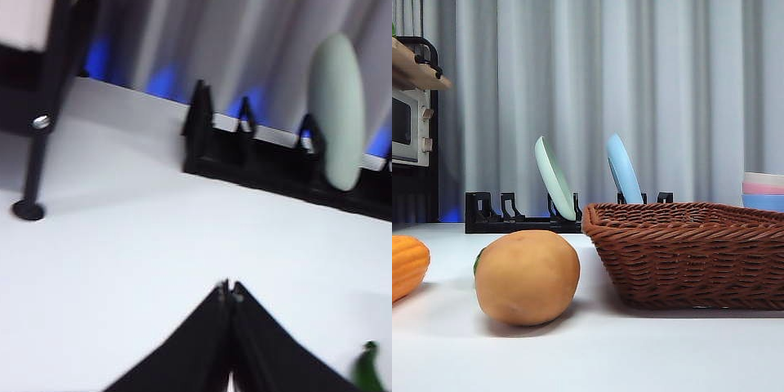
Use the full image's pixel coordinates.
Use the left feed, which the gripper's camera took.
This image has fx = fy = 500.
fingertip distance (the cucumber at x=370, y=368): 30.8 cm.
